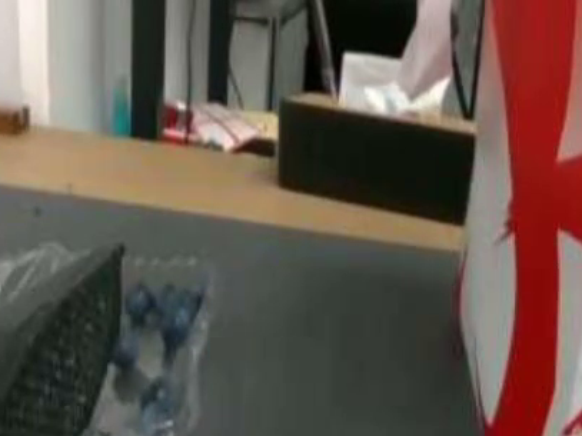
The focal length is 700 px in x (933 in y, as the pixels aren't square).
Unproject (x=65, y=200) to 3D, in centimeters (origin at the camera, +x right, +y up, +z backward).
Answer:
(-21.9, 1.2, -69.6)

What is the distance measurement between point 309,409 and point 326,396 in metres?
0.018

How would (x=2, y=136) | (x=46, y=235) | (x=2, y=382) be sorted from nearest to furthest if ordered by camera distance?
1. (x=2, y=382)
2. (x=46, y=235)
3. (x=2, y=136)

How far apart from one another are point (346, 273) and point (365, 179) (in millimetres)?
182

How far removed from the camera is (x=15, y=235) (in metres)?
0.614

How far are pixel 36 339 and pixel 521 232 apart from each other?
0.815 ft

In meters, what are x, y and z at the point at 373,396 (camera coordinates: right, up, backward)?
(0.053, -0.086, -0.439)

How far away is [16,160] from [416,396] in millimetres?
537

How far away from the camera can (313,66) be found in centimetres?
276.4

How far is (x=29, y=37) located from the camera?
35.14 inches

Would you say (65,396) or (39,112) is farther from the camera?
(39,112)

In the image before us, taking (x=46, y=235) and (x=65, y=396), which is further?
(x=46, y=235)

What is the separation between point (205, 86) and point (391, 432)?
1.200m

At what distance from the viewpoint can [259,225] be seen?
0.690 meters

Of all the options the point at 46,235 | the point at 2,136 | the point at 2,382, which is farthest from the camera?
the point at 2,136

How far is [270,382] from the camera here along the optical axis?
444 millimetres

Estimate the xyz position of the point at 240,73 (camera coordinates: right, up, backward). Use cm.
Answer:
(-13.5, 29.7, -193.1)

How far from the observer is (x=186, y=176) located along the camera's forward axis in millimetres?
800

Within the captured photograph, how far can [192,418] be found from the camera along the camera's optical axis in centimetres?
40.1

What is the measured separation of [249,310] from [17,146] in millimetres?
449

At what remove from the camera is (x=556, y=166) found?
0.265m

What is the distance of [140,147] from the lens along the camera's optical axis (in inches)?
35.02
